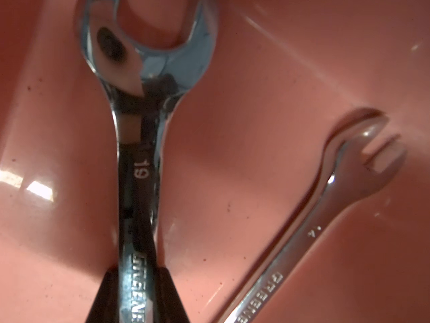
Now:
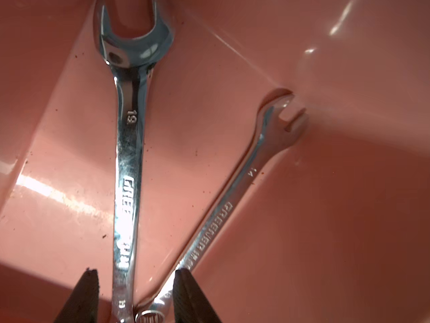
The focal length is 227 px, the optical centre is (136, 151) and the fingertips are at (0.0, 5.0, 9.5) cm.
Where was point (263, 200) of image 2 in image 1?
[325, 265]
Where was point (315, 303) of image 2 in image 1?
out of view
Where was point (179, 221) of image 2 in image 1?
[202, 297]
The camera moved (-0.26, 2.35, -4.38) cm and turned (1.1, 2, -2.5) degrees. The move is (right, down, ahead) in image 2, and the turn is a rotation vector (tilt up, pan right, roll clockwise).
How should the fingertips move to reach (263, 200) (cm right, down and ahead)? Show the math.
Match in image 1: (325, 265)
Lens distortion: small
Without the rotation = (325, 265) rotated by (-1.1, -2, 2.5) degrees = (309, 275)
Shift in y = 275 − 200 = 75 px
Pixels from centre = 275 − 151 = 124 px
Depth = (focal length × move down − pixels from centre × move ahead) / shift = (227 × 2.35 − 124 × (-4.38)) / 75 = (533.45 − (-543.12)) / 75 = 1076.57 / 75 = 14.4 cm
Right of the camera ≈ 8.1 cm
Down from the camera ≈ 2.9 cm
Offset = (right, down, depth) − fingertips = (8.1, 2.9, 14.4) − (0.0, 5.0, 9.5) = (8.1, -2.1, 4.9) cm
Between the fingers? no
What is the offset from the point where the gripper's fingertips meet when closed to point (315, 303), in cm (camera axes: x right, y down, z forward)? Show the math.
Match in image 1: out of view, so can't triangulate
Depth ≈ 10.4 cm
Right of the camera ≈ 8.3 cm
Down from the camera ≈ 6.5 cm
Offset = (right, down, depth) − fingertips = (8.3, 6.5, 10.4) − (0.0, 5.0, 9.5) = (8.3, 1.5, 0.9) cm
Between the fingers? no
